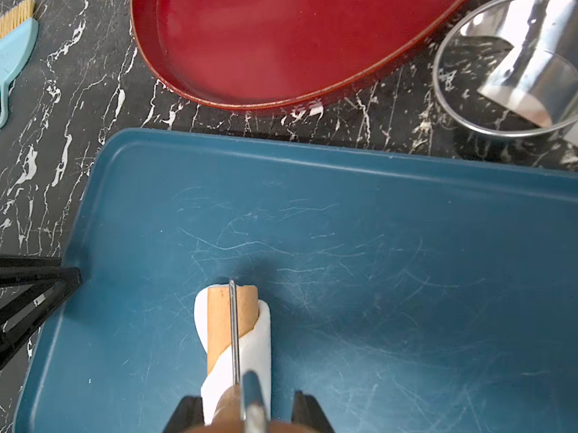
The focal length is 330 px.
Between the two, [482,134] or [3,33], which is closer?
[482,134]

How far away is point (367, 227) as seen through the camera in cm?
20.5

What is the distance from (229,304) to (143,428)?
123 mm

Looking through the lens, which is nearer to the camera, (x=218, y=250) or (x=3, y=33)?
(x=218, y=250)

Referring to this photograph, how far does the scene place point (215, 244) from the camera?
0.23m

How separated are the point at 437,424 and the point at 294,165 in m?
0.16

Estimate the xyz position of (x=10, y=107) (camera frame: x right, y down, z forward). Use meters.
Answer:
(-0.336, -0.123, 0.366)

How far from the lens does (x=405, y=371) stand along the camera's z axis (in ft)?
0.59

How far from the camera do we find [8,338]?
0.21 meters

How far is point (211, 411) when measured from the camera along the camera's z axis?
0.493 feet

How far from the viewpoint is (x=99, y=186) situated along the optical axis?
0.29m

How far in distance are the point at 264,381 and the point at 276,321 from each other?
0.114 feet

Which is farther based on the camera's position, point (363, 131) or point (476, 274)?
point (363, 131)

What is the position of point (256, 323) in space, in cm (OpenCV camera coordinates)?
(-1.9, 5.5, 18.2)

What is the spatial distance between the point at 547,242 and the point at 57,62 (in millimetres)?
460

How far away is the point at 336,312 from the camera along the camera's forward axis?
0.650ft

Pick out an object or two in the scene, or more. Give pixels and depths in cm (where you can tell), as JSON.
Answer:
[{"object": "wooden rolling pin", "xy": [220, 328], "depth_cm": 17.0}, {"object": "blue tray", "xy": [459, 281], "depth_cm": 18.4}, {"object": "dough", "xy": [260, 332], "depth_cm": 18.1}, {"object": "metal ring cutter", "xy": [531, 64]}]

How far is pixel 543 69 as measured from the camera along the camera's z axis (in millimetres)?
200
